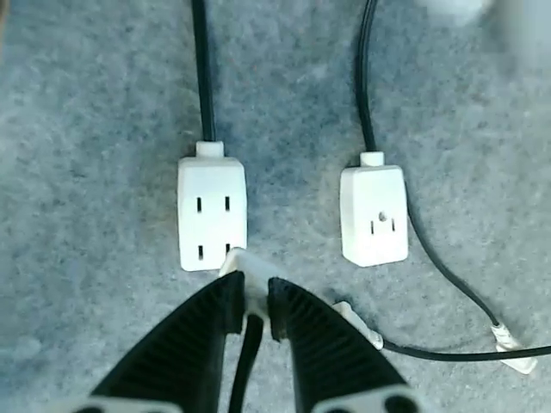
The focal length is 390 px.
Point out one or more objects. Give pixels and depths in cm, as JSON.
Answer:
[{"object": "white plug", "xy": [246, 266], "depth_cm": 13.7}, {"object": "white two-socket block", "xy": [212, 218], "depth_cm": 16.7}]

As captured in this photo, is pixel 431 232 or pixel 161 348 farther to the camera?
pixel 431 232

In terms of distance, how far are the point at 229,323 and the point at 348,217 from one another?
100mm

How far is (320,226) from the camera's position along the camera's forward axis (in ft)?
0.69

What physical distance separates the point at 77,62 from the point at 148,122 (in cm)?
3.3

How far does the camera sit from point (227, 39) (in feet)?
0.55

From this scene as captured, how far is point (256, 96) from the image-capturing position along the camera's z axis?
17.8cm

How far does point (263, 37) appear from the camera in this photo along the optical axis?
6.77 inches

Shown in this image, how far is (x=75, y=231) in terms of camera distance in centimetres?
16.9

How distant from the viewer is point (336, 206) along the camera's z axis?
0.21 meters

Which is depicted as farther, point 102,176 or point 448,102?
point 448,102

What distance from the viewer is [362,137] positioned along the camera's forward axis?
0.20 metres

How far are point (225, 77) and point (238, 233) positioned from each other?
0.227 ft

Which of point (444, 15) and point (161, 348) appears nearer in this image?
point (161, 348)

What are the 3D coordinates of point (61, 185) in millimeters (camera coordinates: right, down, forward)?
(-93, -9, 162)

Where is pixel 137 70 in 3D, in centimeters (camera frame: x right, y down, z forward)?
(-6.1, -5.6, 16.0)

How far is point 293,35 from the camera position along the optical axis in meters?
0.18
